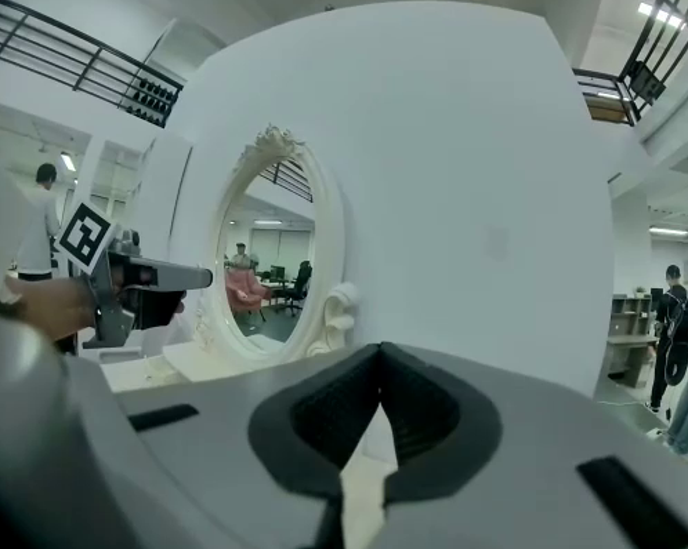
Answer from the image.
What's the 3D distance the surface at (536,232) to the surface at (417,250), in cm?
20.7
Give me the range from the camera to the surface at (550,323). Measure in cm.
23.9
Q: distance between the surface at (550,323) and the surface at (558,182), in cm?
24.4
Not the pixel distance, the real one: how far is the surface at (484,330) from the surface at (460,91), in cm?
47.3
